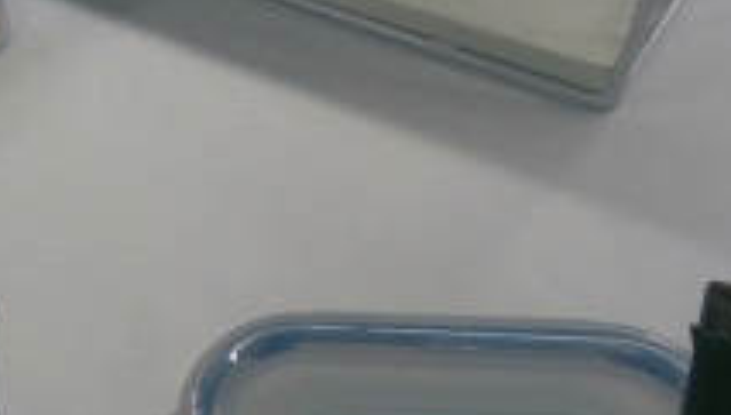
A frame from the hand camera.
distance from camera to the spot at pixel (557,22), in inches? ~10.4 inches.
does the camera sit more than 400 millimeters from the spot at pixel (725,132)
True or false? False.
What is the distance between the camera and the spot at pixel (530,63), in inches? ~10.2 inches.
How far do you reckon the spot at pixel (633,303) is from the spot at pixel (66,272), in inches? ~6.1 inches.
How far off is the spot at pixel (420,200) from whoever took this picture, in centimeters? ~22.7 centimeters.
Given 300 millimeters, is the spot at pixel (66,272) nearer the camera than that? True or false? True.
